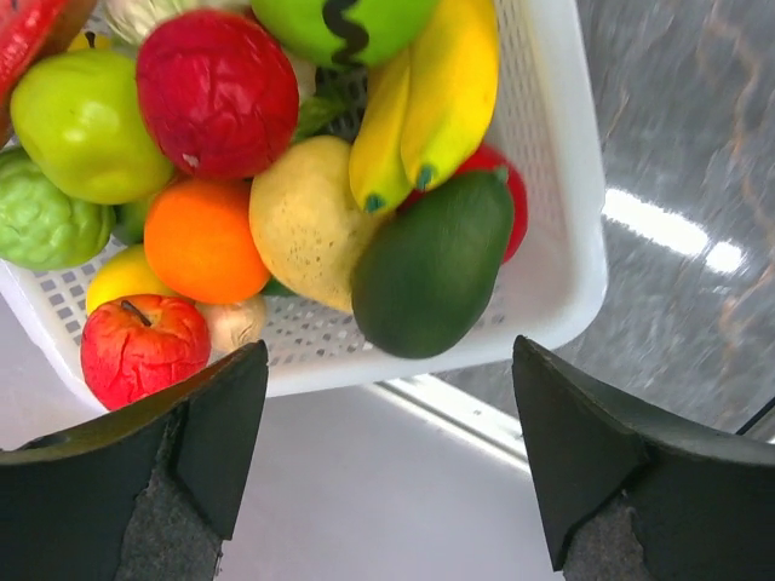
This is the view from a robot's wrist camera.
Tell me how much farther the gripper must advance to line up with the green avocado.
(1) 3.0 inches
(2) 1.1 inches
(3) 1.8 inches
(4) 0.7 inches

3

The red apple — how far ahead of the fingertips along the approach axis?
(1) 3.4 inches
(2) 1.9 inches

2

Relative to my gripper, is the red apple on the left or the right?
(1) left
(2) right

1

Left or right: which way must the jaws travel to line up with the green avocado?
(1) right
(2) left

1

